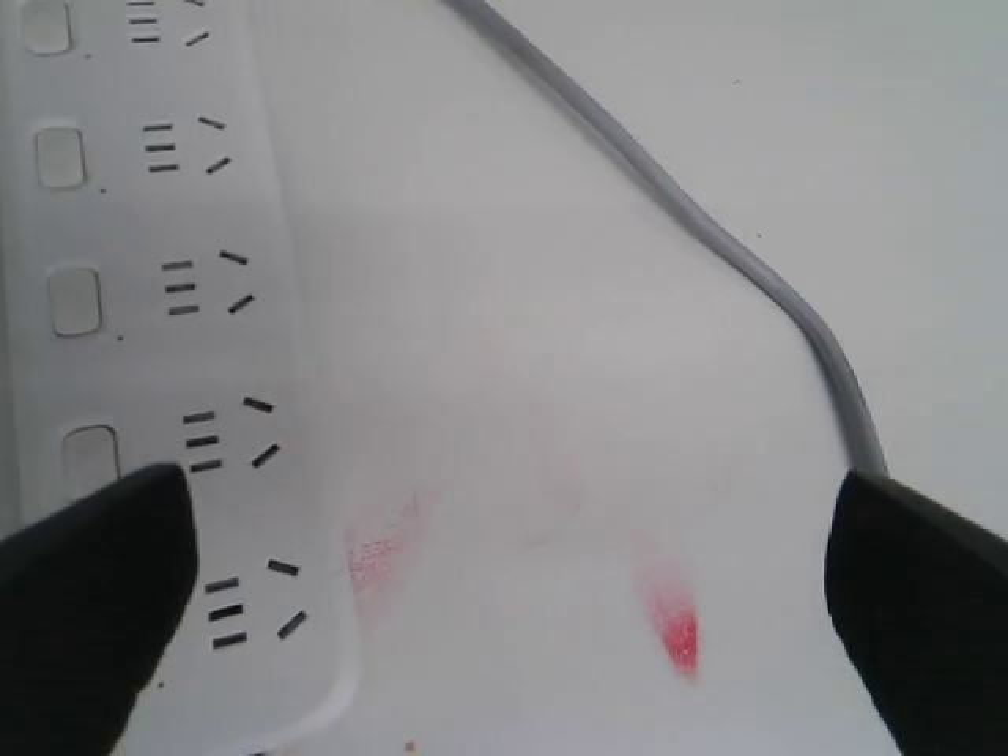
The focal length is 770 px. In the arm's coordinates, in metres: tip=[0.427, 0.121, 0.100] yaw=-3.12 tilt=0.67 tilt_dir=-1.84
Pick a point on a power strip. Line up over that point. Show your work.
Power strip: pixel (159, 339)
Going straight down, the gripper lands at: (408, 566)
Gap right in the picture ≈ -0.073 m
Gap up in the picture ≈ 0.057 m
Picture right, in the arm's axes = (cos(yaw), sin(yaw)) = (cos(-3.12), sin(-3.12)) = (-1.000, -0.022)
Picture up, in the arm's axes = (-sin(yaw), cos(yaw)) = (0.022, -1.000)
Move = gap right × picture right + gap up × picture up = -0.073 × (-1.000, -0.022) + 0.057 × (0.022, -1.000) = (0.074, -0.055) m
New position = tip + move = (0.427, 0.121) + (0.074, -0.055) = (0.501, 0.066) m
Length of the move = √(0.074² + (-0.055)²) = 0.092 m
Lined up before moving (within 0.02 m)? 0.092 ≥ 0.02, so no
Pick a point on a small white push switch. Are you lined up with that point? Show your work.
Small white push switch: pixel (88, 449)
Going straight down, the gripper lands at: (408, 566)
Gap right in the picture ≈ -0.084 m
Gap up in the picture ≈ 0.027 m
Picture right, in the arm's axes = (cos(yaw), sin(yaw)) = (cos(-3.12), sin(-3.12)) = (-1.000, -0.022)
Picture up, in the arm's axes = (-sin(yaw), cos(yaw)) = (0.022, -1.000)
Move = gap right × picture right + gap up × picture up = -0.084 × (-1.000, -0.022) + 0.027 × (0.022, -1.000) = (0.085, -0.025) m
New position = tip + move = (0.427, 0.121) + (0.085, -0.025) = (0.512, 0.096) m
Length of the move = √(0.085² + (-0.025)²) = 0.089 m
Lined up (within 0.02 m)? 0.089 ≥ 0.02, so no
